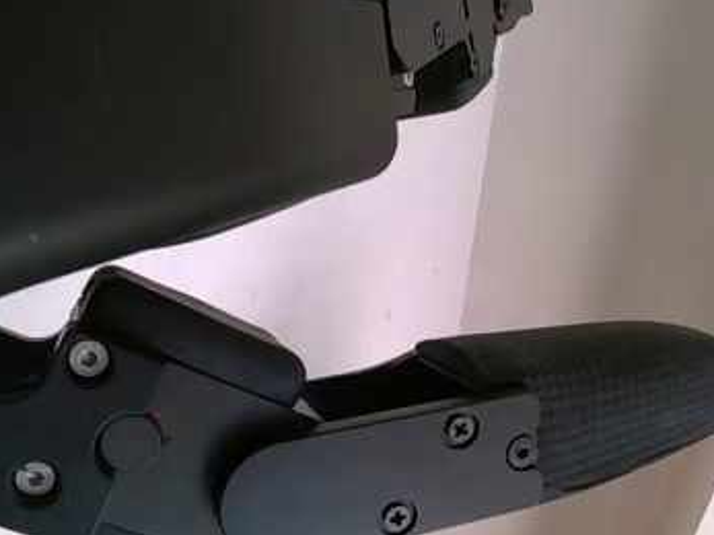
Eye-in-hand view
depth to the spot at (233, 262) ... 0.354 m
camera-to-spot at (27, 305) distance ... 0.242 m
the spot at (44, 307) z distance from camera ... 0.249 m
the spot at (250, 239) z-depth ... 0.361 m
